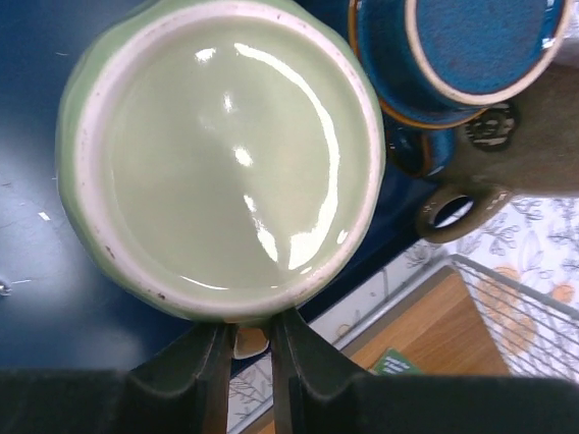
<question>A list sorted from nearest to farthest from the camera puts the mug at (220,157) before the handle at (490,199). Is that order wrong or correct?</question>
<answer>correct</answer>
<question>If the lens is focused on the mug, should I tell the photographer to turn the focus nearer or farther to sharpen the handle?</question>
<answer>farther</answer>
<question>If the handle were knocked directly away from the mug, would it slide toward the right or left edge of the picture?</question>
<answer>right</answer>
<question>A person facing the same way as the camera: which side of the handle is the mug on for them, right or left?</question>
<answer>left</answer>
